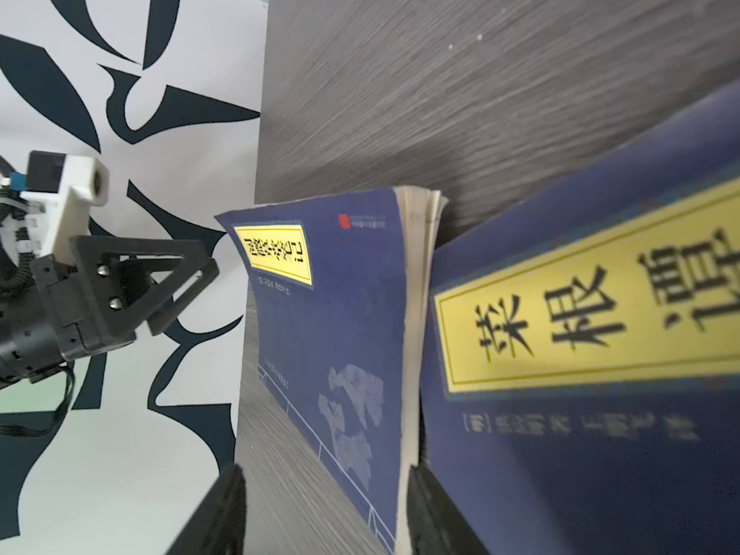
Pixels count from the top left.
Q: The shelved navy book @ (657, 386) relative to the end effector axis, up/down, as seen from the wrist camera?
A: Up: 34 mm.
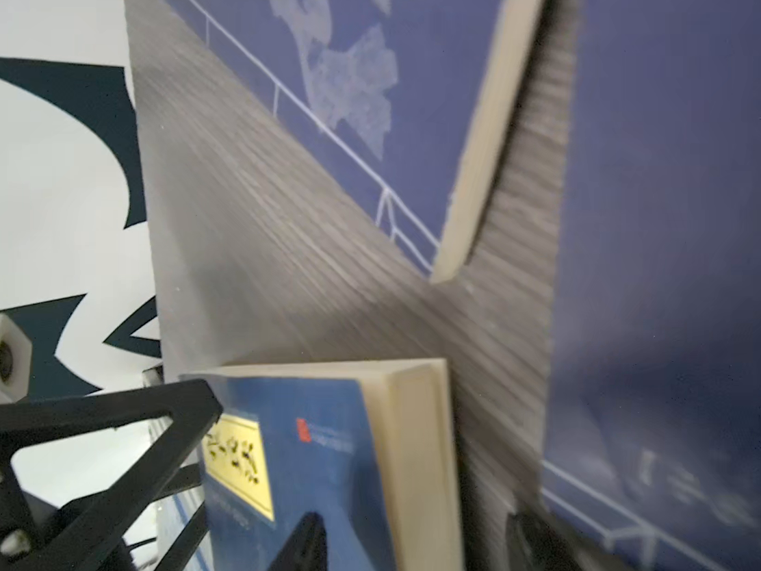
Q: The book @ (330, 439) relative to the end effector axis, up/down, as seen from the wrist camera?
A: Up: 2 mm.
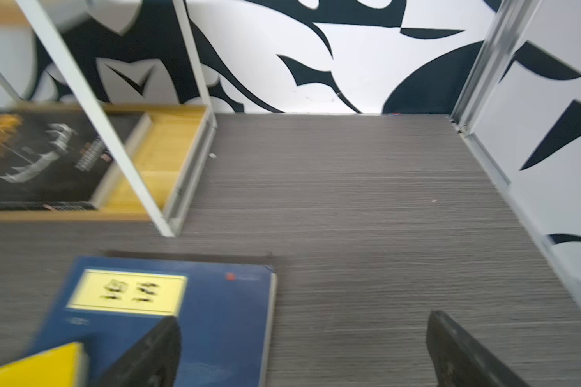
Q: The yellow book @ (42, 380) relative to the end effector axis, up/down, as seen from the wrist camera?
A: Down: 113 mm.
